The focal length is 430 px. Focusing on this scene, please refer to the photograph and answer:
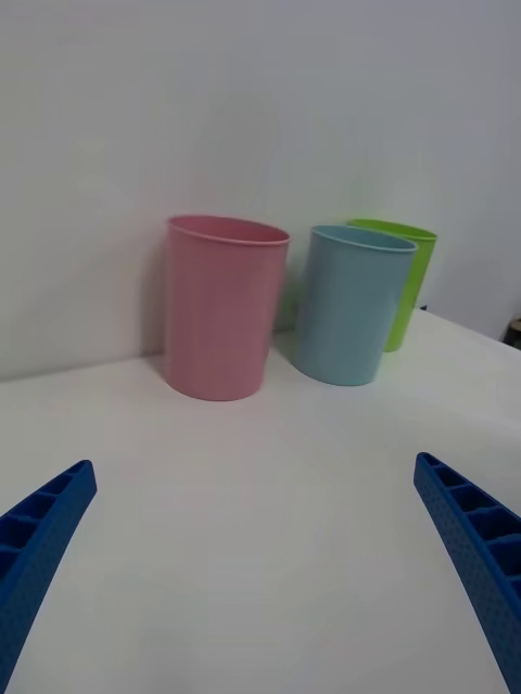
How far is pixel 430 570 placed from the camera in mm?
355

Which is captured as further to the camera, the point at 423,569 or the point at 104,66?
the point at 104,66

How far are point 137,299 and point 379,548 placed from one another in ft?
1.479

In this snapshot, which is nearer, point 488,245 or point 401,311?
point 401,311

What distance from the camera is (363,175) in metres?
0.788

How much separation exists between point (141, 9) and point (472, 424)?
66.2 cm

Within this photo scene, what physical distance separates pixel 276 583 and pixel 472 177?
102.4cm

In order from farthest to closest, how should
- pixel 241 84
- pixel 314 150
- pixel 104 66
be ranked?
pixel 314 150 → pixel 241 84 → pixel 104 66

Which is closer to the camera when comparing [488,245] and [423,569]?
[423,569]

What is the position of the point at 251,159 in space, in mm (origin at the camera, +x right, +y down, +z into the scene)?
(-11, -284, 637)

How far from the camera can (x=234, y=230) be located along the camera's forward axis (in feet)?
2.067

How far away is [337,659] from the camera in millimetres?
281

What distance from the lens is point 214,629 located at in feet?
0.959

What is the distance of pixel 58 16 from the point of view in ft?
1.432

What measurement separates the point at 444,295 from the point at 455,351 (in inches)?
13.23

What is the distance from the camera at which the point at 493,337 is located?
1.454 m

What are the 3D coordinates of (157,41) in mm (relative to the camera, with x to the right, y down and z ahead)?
(-119, -364, 500)

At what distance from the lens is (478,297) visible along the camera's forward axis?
127.3 cm

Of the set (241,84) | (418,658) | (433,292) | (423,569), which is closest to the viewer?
(418,658)

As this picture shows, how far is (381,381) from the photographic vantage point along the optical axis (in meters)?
0.703

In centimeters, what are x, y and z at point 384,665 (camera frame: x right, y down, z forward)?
(8.4, 21.1, 28.2)

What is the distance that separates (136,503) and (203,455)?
0.319 ft

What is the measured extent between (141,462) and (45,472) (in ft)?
0.306
